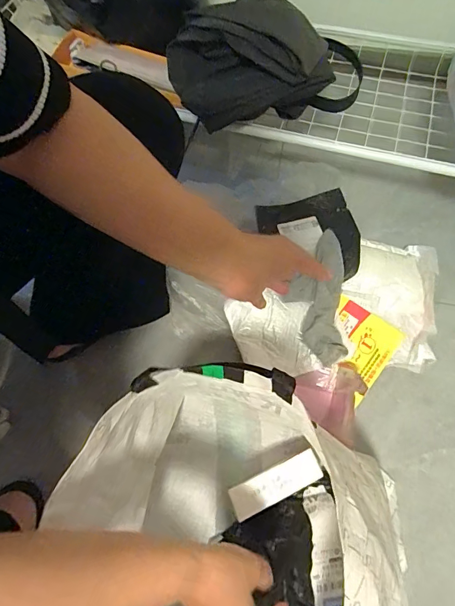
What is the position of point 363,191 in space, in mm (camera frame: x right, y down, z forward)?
(278, -231, 731)

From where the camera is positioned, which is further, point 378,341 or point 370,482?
point 378,341

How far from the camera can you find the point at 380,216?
0.720 m

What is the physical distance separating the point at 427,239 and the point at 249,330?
39.0 centimetres

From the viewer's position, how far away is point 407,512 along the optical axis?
0.585 meters

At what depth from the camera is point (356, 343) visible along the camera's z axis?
630 millimetres

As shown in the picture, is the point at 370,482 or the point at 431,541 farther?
the point at 431,541

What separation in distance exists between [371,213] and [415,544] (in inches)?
20.84

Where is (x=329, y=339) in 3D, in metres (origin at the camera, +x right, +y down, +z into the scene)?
(0.161, 0.052, 0.607)

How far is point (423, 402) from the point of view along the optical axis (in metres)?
0.615

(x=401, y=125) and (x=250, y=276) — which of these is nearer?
(x=250, y=276)

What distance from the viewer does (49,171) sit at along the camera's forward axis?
0.330m

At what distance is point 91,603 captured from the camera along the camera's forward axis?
12.56 inches

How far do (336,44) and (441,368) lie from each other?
0.605 meters

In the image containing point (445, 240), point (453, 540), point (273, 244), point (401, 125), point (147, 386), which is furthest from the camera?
point (445, 240)

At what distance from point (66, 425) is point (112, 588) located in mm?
371

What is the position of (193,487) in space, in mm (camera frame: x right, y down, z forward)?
(-46, 259, 615)

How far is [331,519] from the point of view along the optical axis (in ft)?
1.787

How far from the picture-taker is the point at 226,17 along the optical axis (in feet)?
1.633

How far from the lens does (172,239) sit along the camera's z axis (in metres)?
0.350

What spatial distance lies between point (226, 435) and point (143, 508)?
0.462 feet

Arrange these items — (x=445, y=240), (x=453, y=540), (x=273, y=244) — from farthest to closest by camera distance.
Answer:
(x=445, y=240) > (x=453, y=540) > (x=273, y=244)

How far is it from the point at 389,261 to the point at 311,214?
16.2 centimetres
